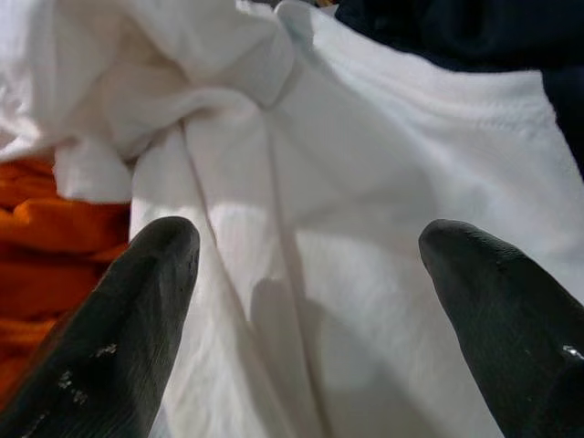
From the lens, the spot at 154,247 is about 8 centimetres away.
Between the spot at 415,324 and the spot at 180,268, the greater distance from the camera belongs to the spot at 415,324.
Taking depth into account, the spot at 381,218 and the spot at 415,324 are 4 centimetres apart.
